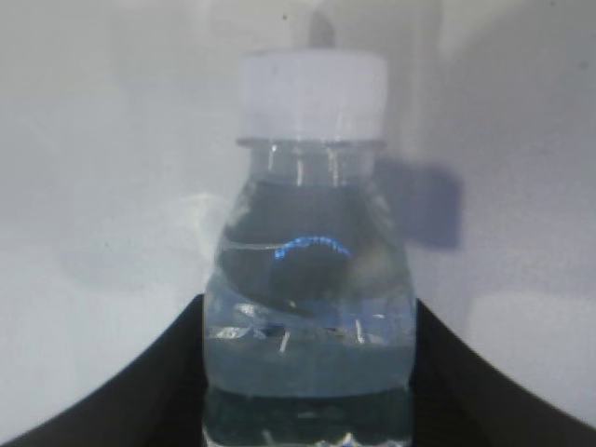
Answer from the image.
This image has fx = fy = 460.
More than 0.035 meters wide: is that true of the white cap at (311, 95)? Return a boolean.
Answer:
false
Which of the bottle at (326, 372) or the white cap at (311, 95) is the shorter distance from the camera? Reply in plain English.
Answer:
Between the bottle at (326, 372) and the white cap at (311, 95), the lens is nearest to the bottle.
